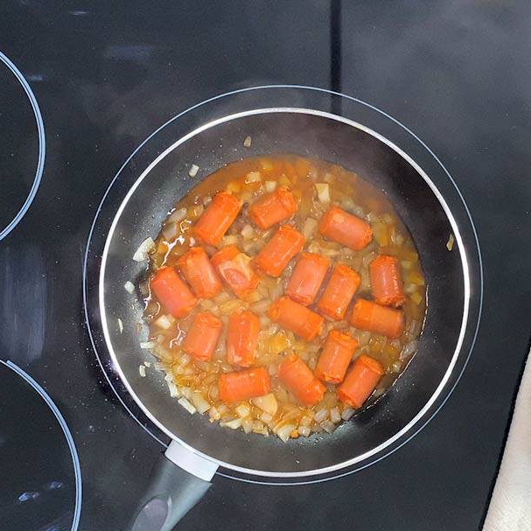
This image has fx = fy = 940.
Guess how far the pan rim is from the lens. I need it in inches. Approx. 25.5 inches
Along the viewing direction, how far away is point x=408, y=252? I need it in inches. Approx. 27.7 inches
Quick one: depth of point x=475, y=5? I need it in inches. Approx. 27.0 inches
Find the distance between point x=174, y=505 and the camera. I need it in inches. Approx. 25.8 inches
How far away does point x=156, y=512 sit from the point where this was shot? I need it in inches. Approx. 25.8 inches
